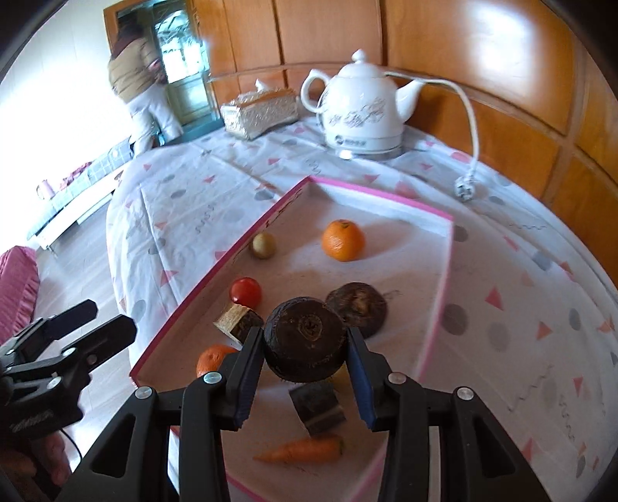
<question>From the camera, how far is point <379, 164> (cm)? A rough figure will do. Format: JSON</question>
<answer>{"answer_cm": 32}</answer>
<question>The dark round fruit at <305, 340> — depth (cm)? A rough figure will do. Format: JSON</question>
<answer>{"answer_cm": 10}</answer>
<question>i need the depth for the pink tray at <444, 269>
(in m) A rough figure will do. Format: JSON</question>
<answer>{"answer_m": 0.18}</answer>
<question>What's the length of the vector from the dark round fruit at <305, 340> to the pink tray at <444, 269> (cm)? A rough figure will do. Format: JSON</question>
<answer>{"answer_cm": 15}</answer>
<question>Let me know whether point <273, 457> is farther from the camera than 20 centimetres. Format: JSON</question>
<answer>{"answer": false}</answer>
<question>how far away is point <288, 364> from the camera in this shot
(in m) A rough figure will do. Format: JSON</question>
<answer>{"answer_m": 0.10}</answer>
